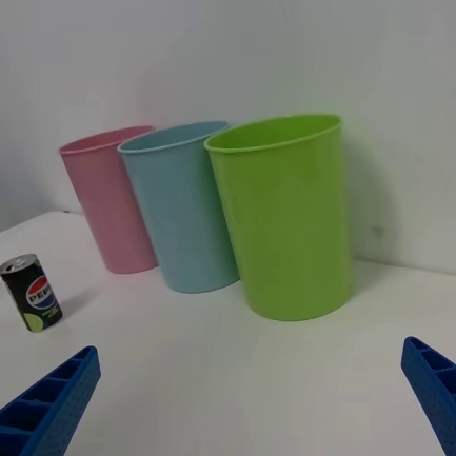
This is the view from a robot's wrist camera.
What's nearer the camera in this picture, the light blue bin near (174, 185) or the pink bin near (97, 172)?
The light blue bin
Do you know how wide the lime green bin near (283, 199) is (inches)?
5.5 in
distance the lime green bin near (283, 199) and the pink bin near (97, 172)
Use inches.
13.3 in
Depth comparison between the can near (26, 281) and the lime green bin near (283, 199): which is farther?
The can
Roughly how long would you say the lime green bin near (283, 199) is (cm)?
26.5 cm
